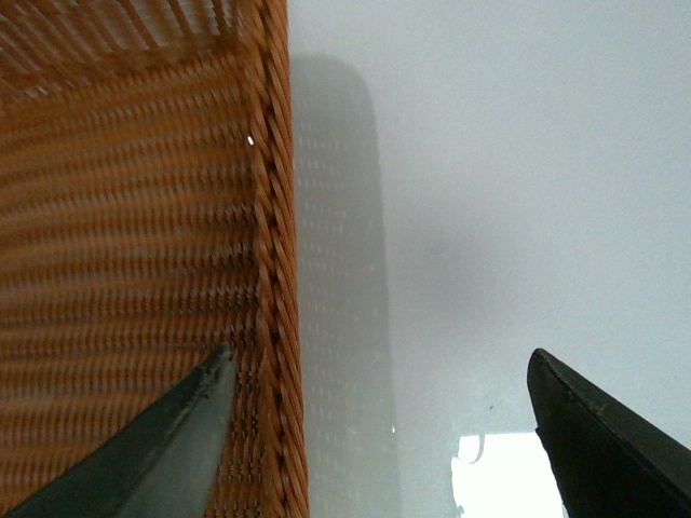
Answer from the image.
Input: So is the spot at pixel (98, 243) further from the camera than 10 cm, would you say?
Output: yes
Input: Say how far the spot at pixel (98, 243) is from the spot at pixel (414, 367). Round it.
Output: 19 cm
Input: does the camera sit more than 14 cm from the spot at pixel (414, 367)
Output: yes
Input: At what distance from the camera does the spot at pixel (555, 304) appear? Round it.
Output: 25 cm
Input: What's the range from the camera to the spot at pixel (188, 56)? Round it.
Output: 25 cm
